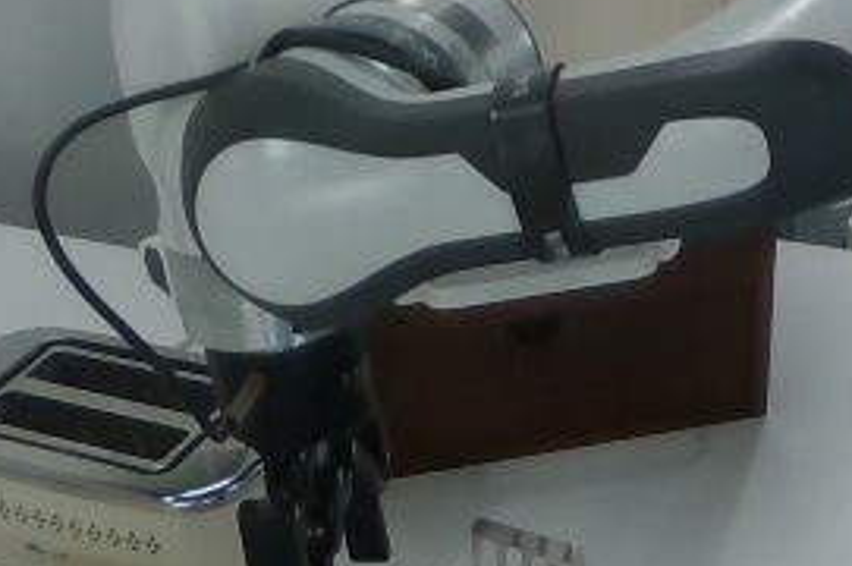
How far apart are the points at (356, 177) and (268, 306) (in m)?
0.069
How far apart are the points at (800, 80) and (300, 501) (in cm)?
34.3
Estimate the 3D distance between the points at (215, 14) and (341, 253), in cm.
14.1
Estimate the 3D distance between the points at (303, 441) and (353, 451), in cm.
5.3
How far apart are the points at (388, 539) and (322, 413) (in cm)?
14.0
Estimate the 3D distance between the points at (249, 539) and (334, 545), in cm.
4.8
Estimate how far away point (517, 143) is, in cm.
64.4
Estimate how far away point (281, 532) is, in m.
0.851
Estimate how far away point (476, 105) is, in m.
0.650
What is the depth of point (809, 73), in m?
0.607
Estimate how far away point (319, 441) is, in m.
0.865
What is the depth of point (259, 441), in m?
0.869
